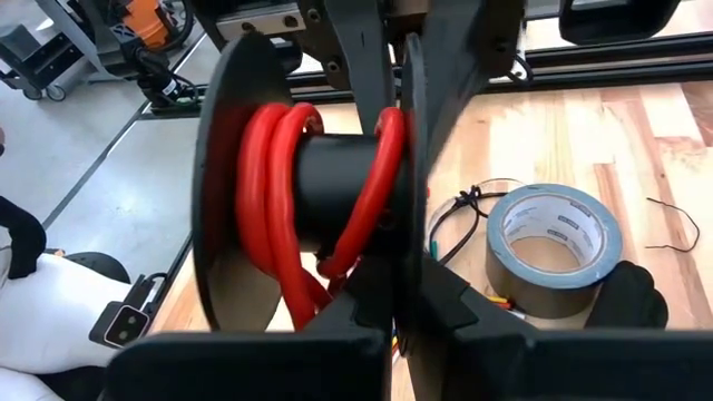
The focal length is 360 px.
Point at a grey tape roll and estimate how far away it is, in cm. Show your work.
Position in the image: (548, 211)
Edges: (513, 300), (582, 193)
Size in the image = sqrt((582 - 513)^2 + (300 - 193)^2) = 127 px
True size: about 11.5 cm
Distance = focal length * true size / size in the image = 360 * 11.5 / 127 = 32.6 cm
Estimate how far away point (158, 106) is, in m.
0.750
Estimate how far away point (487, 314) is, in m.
0.063
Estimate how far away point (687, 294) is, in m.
0.320
